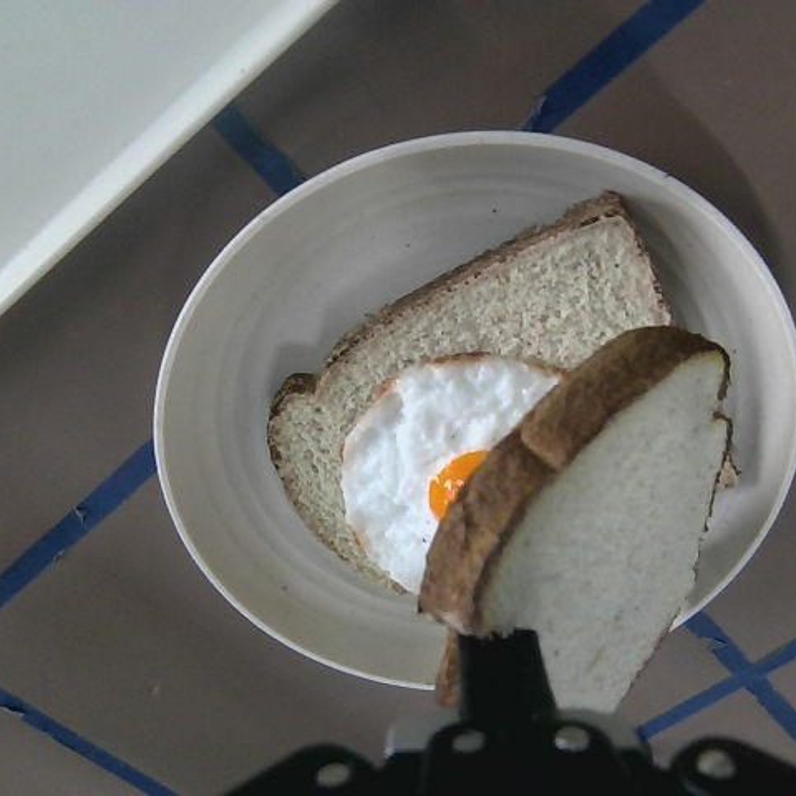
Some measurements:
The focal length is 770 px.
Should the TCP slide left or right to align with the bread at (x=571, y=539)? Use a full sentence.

The lateral correction needed for the bread at (x=571, y=539) is to the right.

